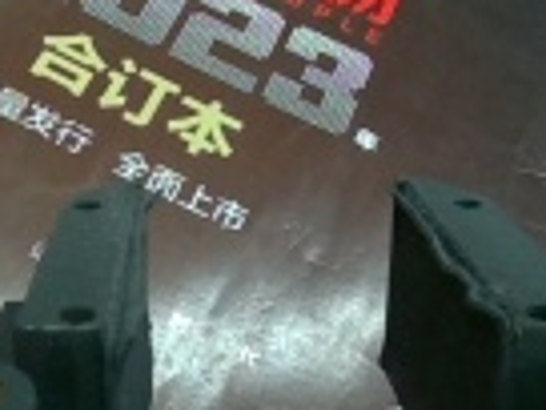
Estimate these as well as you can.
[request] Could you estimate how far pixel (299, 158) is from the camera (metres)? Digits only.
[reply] 0.164
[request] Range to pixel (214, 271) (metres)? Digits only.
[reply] 0.148
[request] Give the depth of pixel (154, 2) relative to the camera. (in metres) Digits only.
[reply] 0.170
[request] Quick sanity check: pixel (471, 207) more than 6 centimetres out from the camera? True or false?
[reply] true
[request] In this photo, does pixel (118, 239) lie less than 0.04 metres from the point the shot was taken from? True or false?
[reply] false
